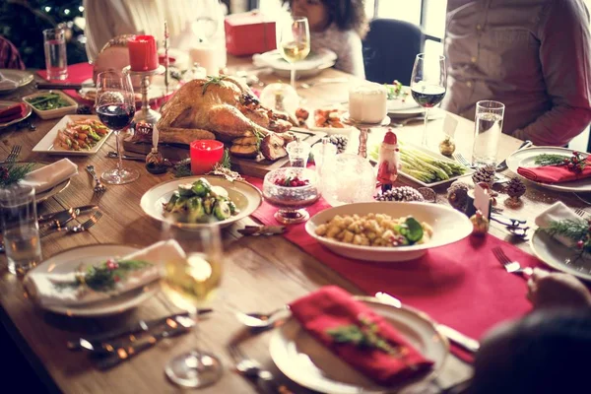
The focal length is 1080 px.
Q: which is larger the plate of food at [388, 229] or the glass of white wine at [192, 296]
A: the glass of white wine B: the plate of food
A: B
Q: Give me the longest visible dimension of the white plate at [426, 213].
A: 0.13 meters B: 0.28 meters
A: B
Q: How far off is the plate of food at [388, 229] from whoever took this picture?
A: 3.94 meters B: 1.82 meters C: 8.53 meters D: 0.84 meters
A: B
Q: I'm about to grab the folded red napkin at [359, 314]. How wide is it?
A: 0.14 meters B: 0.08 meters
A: B
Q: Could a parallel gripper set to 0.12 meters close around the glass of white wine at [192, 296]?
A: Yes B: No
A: A
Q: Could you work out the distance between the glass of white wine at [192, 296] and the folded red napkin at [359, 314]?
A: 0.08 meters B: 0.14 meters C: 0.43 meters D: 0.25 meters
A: D
